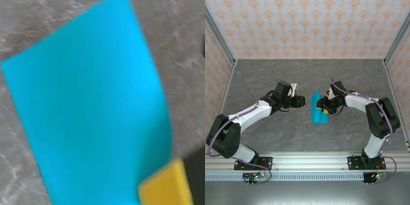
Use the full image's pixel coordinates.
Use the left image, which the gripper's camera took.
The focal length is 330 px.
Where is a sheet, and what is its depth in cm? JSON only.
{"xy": [89, 157], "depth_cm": 20.0}
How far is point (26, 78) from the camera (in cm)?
21.3
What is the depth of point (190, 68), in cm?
31.8
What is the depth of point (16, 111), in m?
0.22
